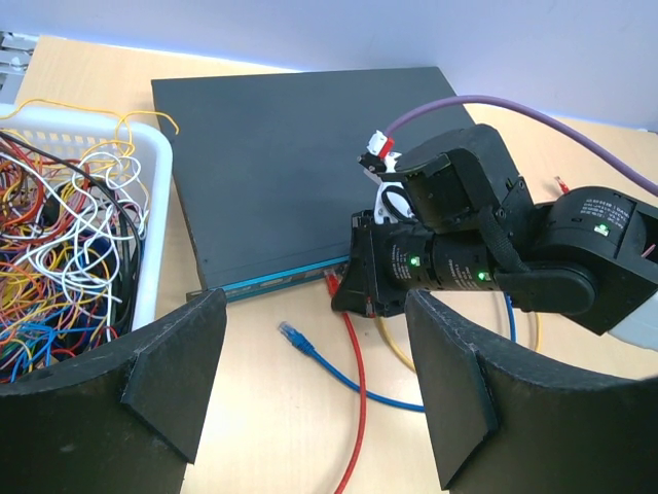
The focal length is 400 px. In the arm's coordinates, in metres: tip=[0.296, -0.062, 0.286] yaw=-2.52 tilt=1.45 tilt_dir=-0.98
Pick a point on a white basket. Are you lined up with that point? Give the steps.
White basket: at (65, 133)
Going straight down, the gripper lands at: (254, 419)
Gap right in the image ≈ -0.196 m
Gap up in the image ≈ 0.214 m
Image right, in the arm's axes = (cos(yaw), sin(yaw)) = (cos(-2.52), sin(-2.52)) = (-0.813, -0.582)
Image up, in the arm's axes = (-sin(yaw), cos(yaw)) = (0.582, -0.813)
Move = gap right × image right + gap up × image up = -0.196 × (-0.813, -0.582) + 0.214 × (0.582, -0.813) = (0.284, -0.060) m
New position = tip + move = (0.296, -0.062) + (0.284, -0.060) = (0.580, -0.122) m
Distance to move = √(0.284² + (-0.060)²) = 0.290 m
Lined up (within 0.02 m)? 0.290 ≥ 0.02, so no
